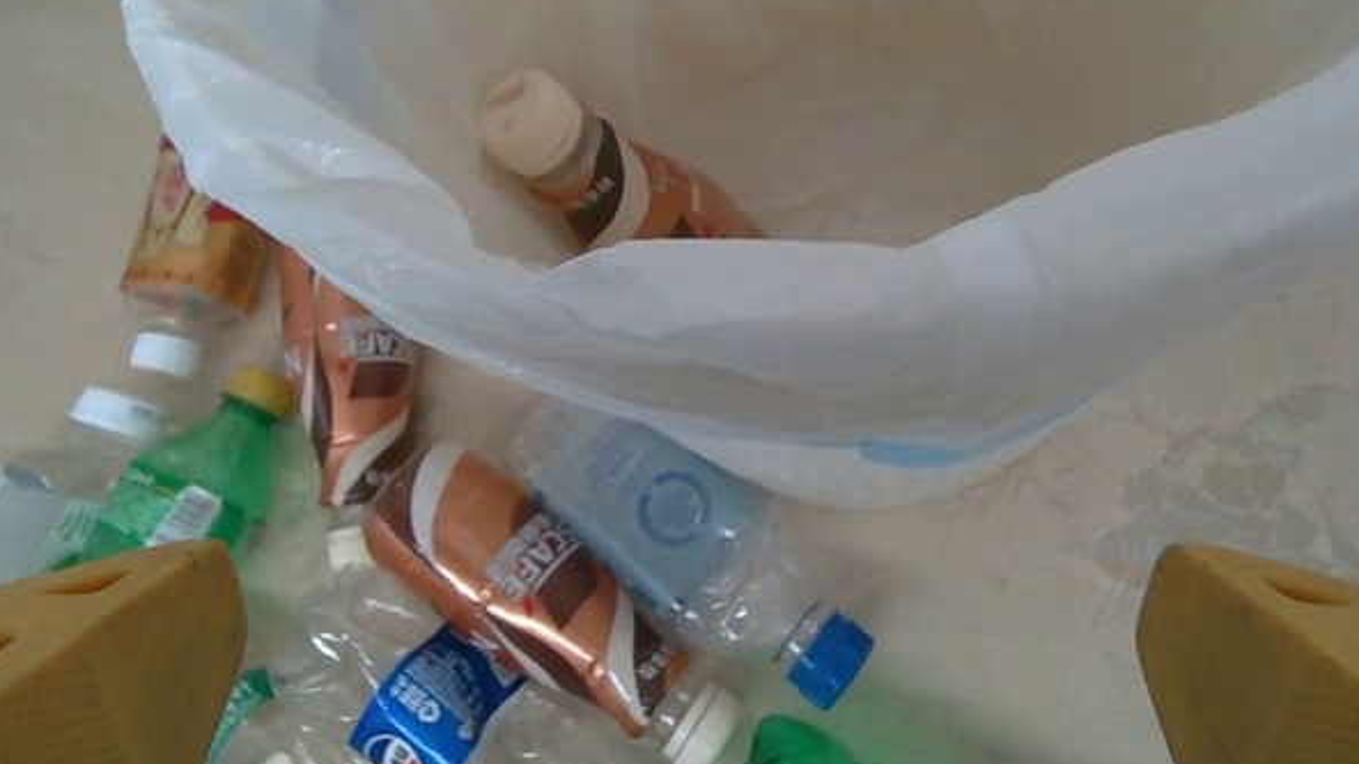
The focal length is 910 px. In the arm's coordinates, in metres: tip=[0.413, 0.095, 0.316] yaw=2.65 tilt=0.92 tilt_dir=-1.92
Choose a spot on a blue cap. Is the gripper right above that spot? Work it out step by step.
Blue cap: pixel (834, 657)
Spot straight below the gripper: (828, 656)
Error right in the picture ≈ 0.003 m
Error up in the picture ≈ -0.001 m
Picture right, in the arm's axes = (cos(yaw), sin(yaw)) = (cos(2.65), sin(2.65)) = (-0.882, 0.472)
Picture up, in the arm's axes = (-sin(yaw), cos(yaw)) = (-0.472, -0.882)
Move = error right * picture right + error up * picture up = 0.003 * (-0.882, 0.472) + (-0.001) * (-0.472, -0.882) = (-0.002, 0.002) m
Goal = tip + move = (0.413, 0.095) + (-0.002, 0.002) = (0.411, 0.097) m
Length of the move = sqrt((-0.002)^2 + 0.002^2) = 0.003 m
Lined up (within 0.02 m)? 0.003 < 0.02, so yes
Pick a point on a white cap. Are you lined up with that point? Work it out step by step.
White cap: pixel (529, 115)
Spot straight below the gripper: (828, 656)
Error right in the picture ≈ -0.080 m
Error up in the picture ≈ 0.157 m
Picture right, in the arm's axes = (cos(yaw), sin(yaw)) = (cos(2.65), sin(2.65)) = (-0.882, 0.472)
Picture up, in the arm's axes = (-sin(yaw), cos(yaw)) = (-0.472, -0.882)
Move = error right * picture right + error up * picture up = -0.080 * (-0.882, 0.472) + 0.157 * (-0.472, -0.882) = (-0.004, -0.176) m
Goal = tip + move = (0.413, 0.095) + (-0.004, -0.176) = (0.409, -0.081) m
Length of the move = sqrt((-0.004)^2 + (-0.176)^2) = 0.176 m
Lined up (within 0.02 m)? 0.176 >= 0.02, so no
